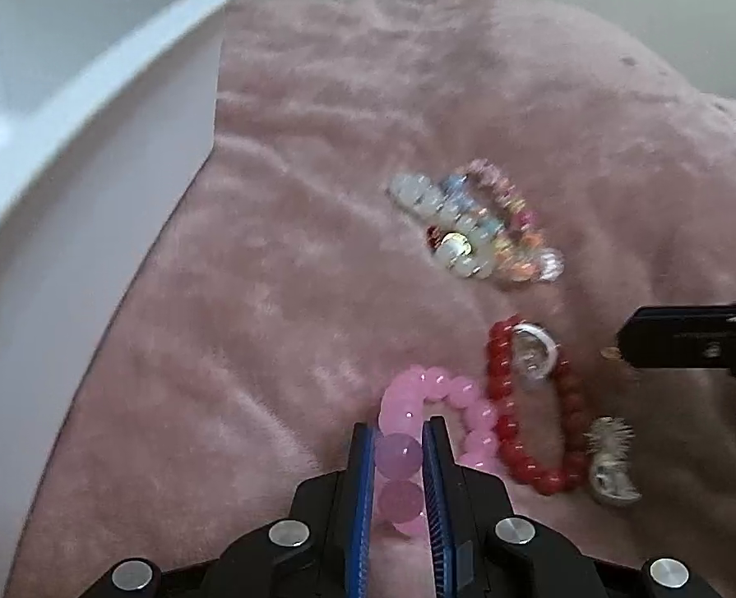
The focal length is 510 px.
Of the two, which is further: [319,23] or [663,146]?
[319,23]

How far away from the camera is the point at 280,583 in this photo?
0.223 feet

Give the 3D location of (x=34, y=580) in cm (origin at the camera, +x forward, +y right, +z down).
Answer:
(11.0, -10.3, 8.5)

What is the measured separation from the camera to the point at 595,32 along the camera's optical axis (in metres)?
0.37

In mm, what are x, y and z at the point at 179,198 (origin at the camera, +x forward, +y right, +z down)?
(218, -88, -47)

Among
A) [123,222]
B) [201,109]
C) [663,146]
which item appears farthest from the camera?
[663,146]

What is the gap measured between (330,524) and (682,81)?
0.45 meters

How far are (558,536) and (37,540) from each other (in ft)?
0.49

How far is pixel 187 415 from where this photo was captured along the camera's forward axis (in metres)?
0.16

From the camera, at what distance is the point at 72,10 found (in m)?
0.19

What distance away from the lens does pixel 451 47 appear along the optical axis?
0.34m

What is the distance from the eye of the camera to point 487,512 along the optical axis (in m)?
0.08

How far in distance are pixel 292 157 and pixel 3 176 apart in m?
0.18

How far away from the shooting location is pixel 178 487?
14.2 cm

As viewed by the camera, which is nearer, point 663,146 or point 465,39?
point 663,146

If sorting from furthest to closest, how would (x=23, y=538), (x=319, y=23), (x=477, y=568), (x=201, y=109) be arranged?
1. (x=319, y=23)
2. (x=201, y=109)
3. (x=23, y=538)
4. (x=477, y=568)

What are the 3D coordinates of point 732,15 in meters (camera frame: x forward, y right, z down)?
(1.041, 1.100, -0.877)

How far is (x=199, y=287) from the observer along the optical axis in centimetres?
19.3

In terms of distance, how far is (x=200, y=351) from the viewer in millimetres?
175

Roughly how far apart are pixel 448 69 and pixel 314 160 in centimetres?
13.6

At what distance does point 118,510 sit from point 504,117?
0.960 ft

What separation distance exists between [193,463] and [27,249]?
84 mm
